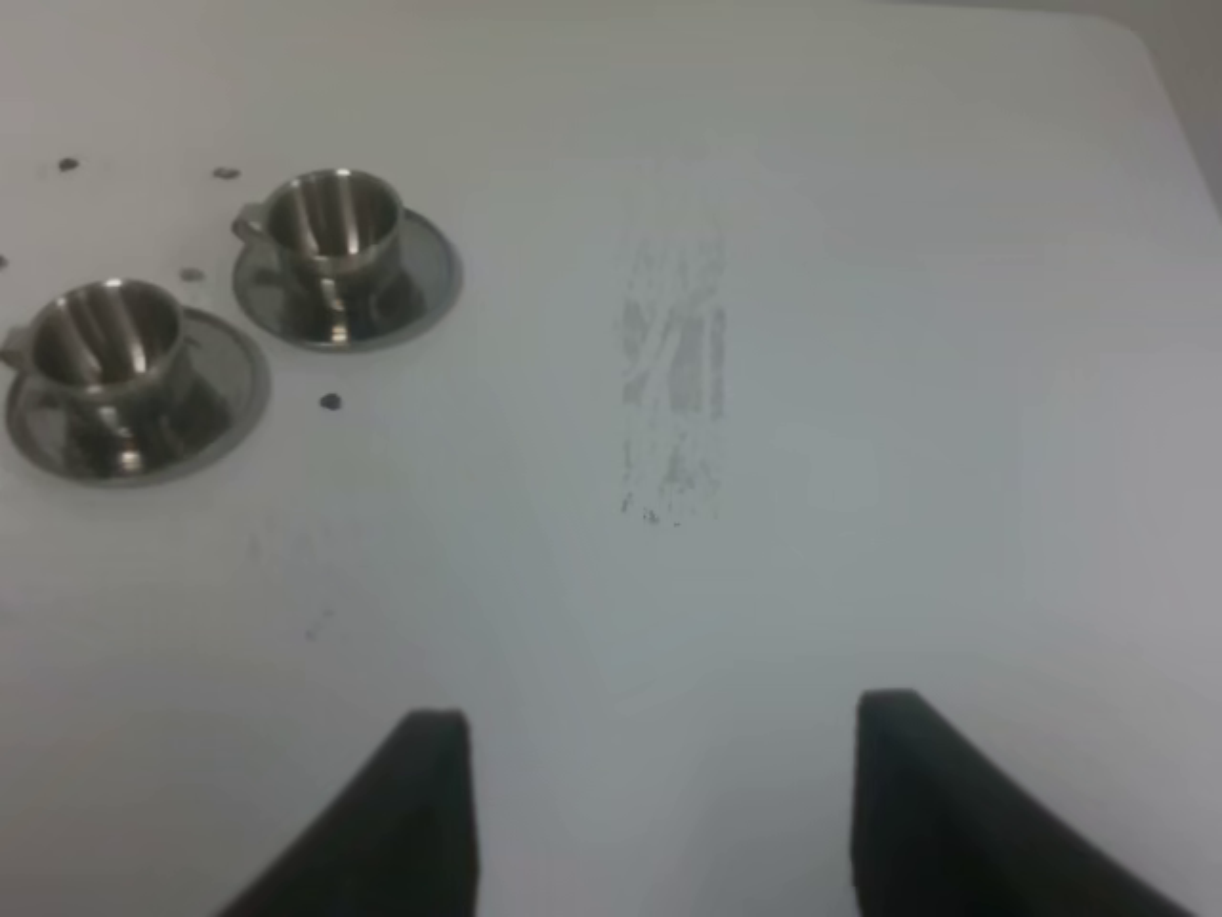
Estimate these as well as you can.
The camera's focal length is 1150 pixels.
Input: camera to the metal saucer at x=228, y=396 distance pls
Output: 17.9 inches from the camera.
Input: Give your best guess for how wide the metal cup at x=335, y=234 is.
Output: About 2.3 inches.
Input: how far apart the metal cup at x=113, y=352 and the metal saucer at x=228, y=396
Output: Estimated: 1.8 inches.
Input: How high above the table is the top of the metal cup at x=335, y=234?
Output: It reaches 1.7 inches.
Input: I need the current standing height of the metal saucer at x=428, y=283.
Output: Its top is 0.7 inches up.
